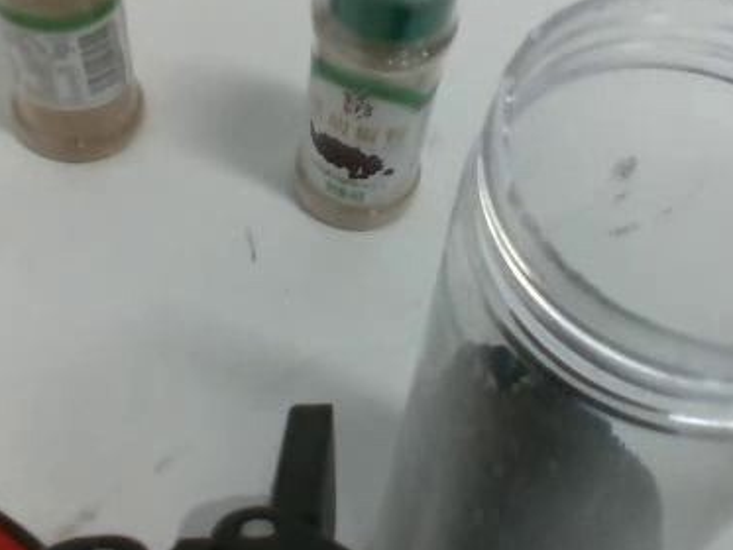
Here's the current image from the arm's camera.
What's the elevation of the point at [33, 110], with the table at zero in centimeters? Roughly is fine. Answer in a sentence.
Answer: Its height is 2 centimeters.
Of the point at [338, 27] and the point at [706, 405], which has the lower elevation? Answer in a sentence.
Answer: It's the point at [338, 27].
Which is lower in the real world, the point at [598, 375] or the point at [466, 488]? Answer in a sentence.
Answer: It's the point at [466, 488].
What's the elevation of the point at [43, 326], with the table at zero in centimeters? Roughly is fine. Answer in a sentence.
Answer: Its height is 0 centimeters.
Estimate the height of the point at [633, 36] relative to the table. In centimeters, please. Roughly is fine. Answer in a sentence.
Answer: It's 18 centimeters up.
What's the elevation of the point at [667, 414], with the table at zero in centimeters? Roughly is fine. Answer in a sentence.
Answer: It's 16 centimeters up.
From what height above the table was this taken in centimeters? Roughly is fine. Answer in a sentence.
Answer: It's 30 centimeters up.
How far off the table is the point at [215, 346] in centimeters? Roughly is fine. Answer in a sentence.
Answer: Its height is 0 centimeters.
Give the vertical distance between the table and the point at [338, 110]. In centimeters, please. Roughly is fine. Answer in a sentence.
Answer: Its height is 5 centimeters.
